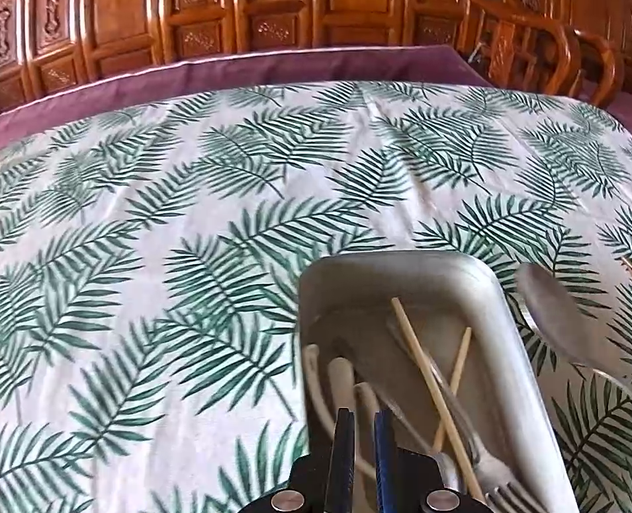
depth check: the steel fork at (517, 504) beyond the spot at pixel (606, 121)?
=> No.
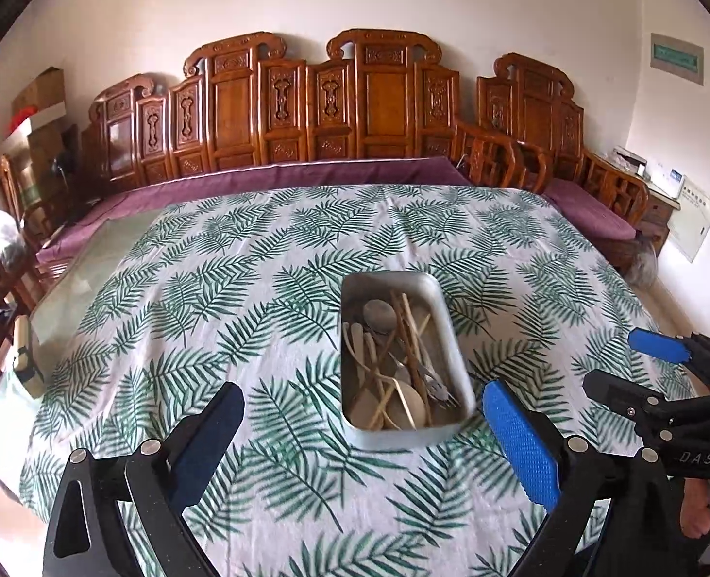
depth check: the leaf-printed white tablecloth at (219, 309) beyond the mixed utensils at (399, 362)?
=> Yes.
